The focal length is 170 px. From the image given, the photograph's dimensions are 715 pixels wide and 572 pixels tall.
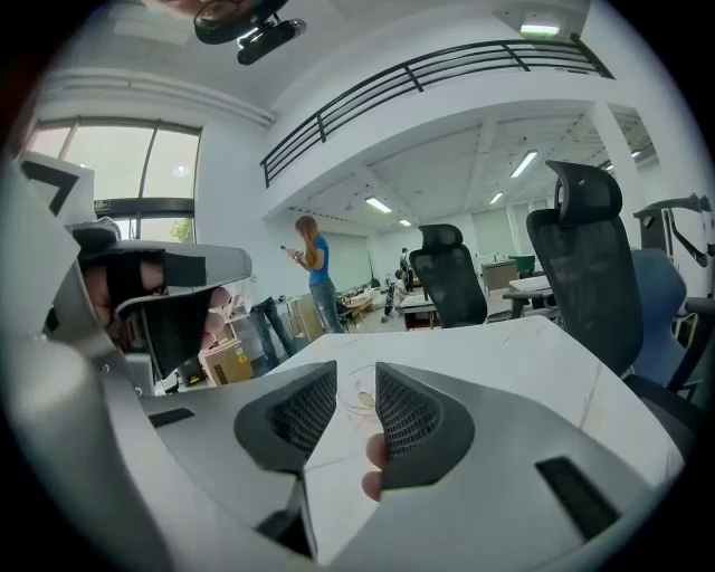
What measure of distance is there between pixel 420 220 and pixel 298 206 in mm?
4196

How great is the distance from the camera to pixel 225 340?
165.2cm

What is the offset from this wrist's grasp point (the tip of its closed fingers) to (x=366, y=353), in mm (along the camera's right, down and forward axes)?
(29, 152, 360)

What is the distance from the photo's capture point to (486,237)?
15.967ft

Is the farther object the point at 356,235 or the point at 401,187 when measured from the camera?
the point at 356,235

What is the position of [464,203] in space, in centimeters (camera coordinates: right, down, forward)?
(339.1, -256.1, 466.6)

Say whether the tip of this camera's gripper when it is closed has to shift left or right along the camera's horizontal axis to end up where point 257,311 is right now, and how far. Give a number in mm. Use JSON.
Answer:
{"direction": "left", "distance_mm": 1195}

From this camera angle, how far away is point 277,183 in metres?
2.352

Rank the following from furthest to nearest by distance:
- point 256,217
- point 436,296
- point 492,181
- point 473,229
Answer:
point 473,229 → point 492,181 → point 256,217 → point 436,296

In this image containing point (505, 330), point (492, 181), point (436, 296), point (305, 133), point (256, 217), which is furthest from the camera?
point (492, 181)

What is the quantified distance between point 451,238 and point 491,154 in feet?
9.613

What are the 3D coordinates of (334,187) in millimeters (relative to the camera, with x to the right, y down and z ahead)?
(-451, -1737, 2804)

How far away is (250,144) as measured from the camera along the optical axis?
8.145 ft

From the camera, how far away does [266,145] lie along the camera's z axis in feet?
9.075

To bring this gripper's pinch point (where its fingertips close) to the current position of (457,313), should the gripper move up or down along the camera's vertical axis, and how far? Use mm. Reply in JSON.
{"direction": "down", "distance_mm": 121}

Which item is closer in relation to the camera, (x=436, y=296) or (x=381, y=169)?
(x=436, y=296)

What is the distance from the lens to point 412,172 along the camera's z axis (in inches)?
106.50

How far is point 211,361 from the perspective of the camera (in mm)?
1290

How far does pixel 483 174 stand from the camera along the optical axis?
2.899 metres

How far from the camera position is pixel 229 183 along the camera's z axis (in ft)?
7.199

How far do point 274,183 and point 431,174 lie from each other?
2.918 m

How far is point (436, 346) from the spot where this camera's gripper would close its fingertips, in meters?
0.383

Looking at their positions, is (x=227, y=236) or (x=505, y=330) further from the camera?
(x=227, y=236)

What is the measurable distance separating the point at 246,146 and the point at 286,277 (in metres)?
2.797

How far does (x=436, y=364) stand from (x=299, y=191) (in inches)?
104.14

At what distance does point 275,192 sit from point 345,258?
2894mm

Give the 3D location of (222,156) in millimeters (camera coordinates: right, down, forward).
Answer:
(-2391, -2206, 2045)
